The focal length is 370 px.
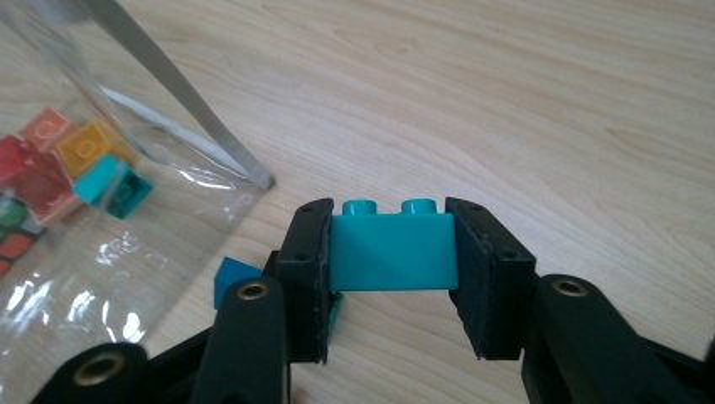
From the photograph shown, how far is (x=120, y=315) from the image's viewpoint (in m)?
0.226

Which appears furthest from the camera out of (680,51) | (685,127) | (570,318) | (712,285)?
(680,51)

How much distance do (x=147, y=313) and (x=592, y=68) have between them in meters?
0.345

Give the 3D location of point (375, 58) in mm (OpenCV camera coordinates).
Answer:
(15, -114, 286)

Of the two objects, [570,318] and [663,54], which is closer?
[570,318]

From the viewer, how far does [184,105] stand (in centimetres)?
17.9

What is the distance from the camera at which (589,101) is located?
251 millimetres

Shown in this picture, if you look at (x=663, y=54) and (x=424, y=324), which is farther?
(x=663, y=54)

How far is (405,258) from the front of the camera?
9.3 cm

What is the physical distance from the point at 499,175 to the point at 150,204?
0.238 meters

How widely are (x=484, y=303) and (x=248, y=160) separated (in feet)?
0.620

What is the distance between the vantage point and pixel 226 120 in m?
0.277

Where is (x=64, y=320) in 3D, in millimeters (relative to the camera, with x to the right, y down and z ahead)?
(-183, 74, 228)

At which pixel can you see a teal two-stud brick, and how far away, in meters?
[392,249], 0.094 meters

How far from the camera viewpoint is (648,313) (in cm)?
19.7

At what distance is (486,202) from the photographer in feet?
0.757

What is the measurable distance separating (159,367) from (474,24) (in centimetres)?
31.2

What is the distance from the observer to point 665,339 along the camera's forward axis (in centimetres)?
19.1
